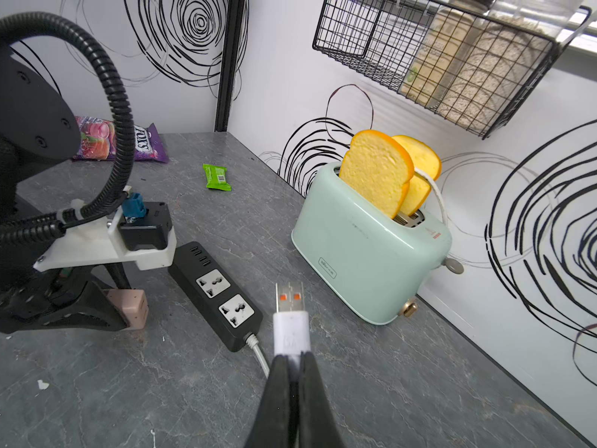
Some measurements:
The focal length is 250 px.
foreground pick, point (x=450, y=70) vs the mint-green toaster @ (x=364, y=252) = point (x=450, y=70)
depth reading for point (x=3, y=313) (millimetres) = 170
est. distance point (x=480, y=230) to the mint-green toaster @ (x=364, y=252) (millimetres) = 242
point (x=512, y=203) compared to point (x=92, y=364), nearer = point (x=92, y=364)
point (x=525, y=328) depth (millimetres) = 436
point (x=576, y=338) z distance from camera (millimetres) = 397
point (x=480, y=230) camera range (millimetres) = 446
